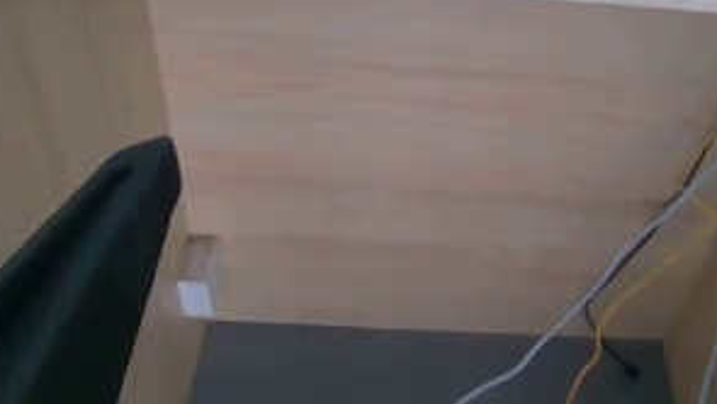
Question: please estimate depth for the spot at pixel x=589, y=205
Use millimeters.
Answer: about 1004 mm

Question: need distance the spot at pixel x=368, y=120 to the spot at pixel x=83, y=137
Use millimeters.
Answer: about 344 mm

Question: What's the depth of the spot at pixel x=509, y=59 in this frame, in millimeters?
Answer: about 842 mm

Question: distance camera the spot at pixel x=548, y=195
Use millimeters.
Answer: about 993 mm

